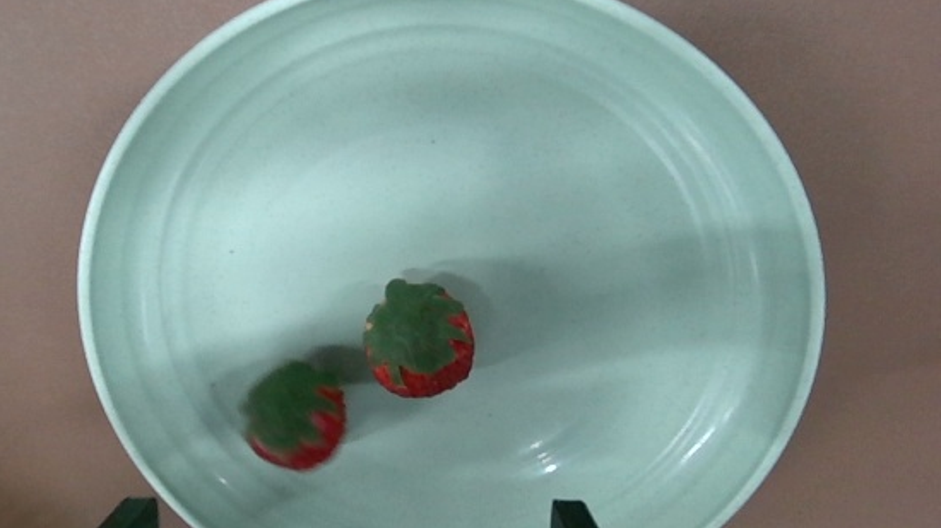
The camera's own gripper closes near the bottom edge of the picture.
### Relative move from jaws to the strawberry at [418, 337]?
right: 1.5 cm, up: 4.2 cm and forward: 1.3 cm

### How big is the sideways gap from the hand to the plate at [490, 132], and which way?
right: 3.5 cm

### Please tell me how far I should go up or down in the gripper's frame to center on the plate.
up: 9.6 cm

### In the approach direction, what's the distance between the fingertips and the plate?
2.2 cm

